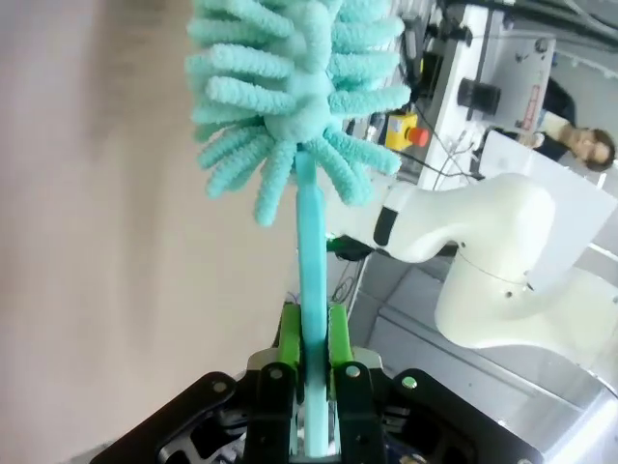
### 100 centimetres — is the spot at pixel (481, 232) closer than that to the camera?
yes

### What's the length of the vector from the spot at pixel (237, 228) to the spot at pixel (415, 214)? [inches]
I'd say 9.9 inches.

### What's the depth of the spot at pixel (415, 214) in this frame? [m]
Close to 0.453 metres.

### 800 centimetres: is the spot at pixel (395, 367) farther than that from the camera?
no

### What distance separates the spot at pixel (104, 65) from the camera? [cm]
Approximately 15.9 centimetres.

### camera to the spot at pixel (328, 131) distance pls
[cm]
I'd say 12.0 centimetres.

